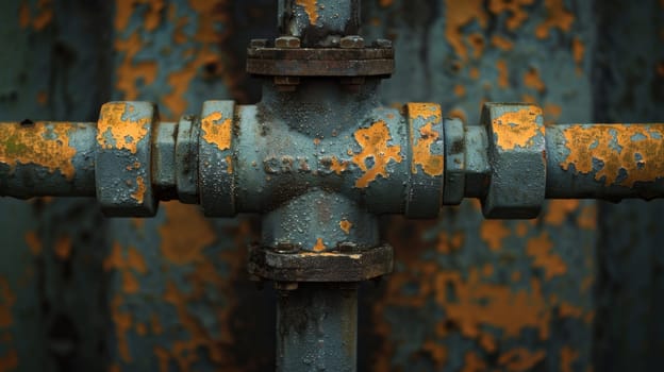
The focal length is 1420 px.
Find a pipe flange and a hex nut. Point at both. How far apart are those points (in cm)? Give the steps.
Pipe flange: pixel (320, 61), depth ≈ 92.0 cm
Hex nut: pixel (514, 161), depth ≈ 93.3 cm
Difference across the image ≈ 14.3 cm
Depth difference = 93.3 − 92.0 = 1.3 cm
Straight-line distance = √(difference across the image² + depth difference²) = √(14.3² + 1.3²) = 14.4 cm
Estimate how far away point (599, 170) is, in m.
0.945
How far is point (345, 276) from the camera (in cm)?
93.2
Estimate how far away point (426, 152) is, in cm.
93.1
